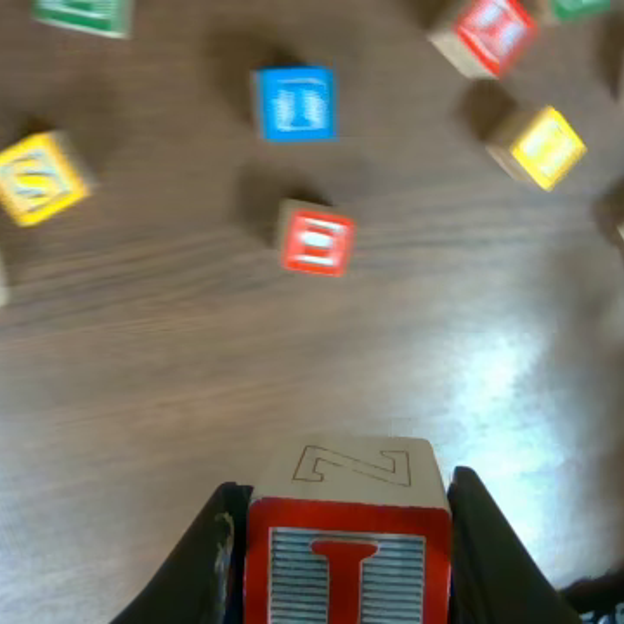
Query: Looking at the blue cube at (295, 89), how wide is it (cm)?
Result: 3.6 cm.
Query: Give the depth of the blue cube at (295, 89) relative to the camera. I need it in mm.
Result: 251 mm.
